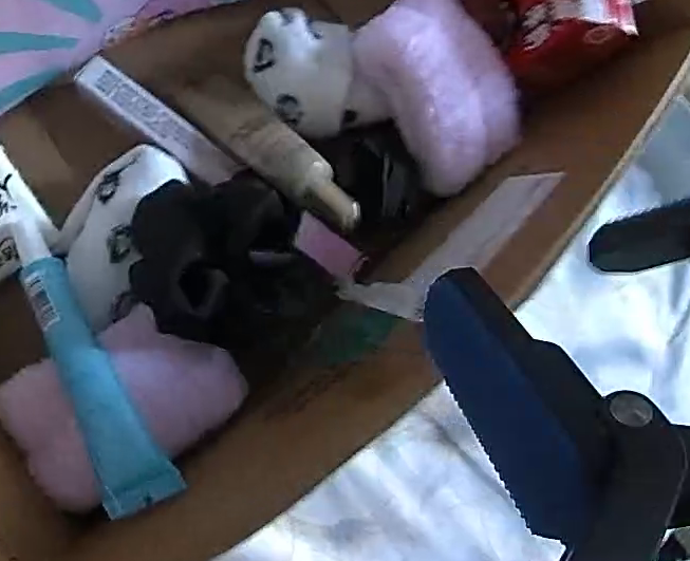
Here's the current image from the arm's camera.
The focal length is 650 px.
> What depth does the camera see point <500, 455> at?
Along the camera's viewing axis, point <500, 455> is 3.7 inches out.
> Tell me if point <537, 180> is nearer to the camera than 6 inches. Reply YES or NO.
NO
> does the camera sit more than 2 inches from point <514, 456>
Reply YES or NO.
YES
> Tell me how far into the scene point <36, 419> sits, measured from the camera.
From the lens, point <36, 419> is about 7.8 inches away.
